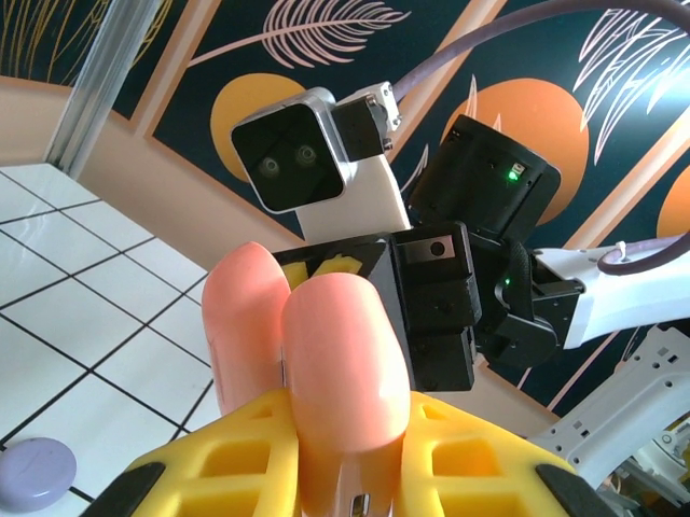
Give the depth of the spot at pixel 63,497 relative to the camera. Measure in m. 0.299
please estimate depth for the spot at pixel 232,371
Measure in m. 0.092
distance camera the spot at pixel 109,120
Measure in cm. 70.0
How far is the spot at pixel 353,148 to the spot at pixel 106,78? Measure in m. 0.660
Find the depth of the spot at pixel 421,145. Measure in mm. 672
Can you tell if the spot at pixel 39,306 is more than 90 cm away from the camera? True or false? False.
